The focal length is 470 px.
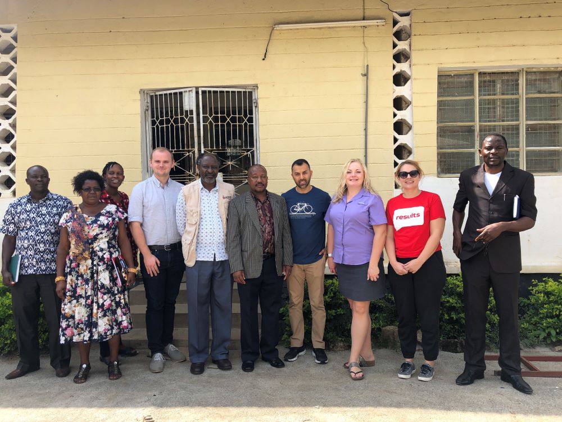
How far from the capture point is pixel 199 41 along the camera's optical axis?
19.0ft

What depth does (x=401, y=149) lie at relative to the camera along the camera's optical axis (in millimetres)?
5797

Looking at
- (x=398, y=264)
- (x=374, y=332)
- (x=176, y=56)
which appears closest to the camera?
(x=398, y=264)

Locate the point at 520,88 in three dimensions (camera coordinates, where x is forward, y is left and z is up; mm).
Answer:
(5727, -2909, 1487)

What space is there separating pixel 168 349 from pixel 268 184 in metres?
2.26

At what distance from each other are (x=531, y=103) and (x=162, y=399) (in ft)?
17.4

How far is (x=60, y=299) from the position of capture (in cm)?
422

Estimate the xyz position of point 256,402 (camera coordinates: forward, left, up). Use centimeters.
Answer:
(361, 19, -147)

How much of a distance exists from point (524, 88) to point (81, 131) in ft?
18.0

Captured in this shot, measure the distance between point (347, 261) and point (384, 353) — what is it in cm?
127

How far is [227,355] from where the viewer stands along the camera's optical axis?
4332 mm

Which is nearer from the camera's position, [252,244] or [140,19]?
[252,244]

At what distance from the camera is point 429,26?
5.62 m

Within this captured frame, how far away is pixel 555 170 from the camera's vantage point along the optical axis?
5762 millimetres

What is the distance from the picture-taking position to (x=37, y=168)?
4102mm

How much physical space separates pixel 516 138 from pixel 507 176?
7.85 feet

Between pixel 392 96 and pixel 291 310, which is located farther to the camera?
pixel 392 96

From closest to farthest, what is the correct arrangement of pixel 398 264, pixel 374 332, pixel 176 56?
pixel 398 264, pixel 374 332, pixel 176 56

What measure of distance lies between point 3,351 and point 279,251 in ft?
9.95

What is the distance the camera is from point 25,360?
4.28m

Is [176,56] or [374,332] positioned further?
[176,56]

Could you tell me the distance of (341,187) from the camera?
414 centimetres

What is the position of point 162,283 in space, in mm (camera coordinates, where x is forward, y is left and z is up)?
(4352, 1093, -673)
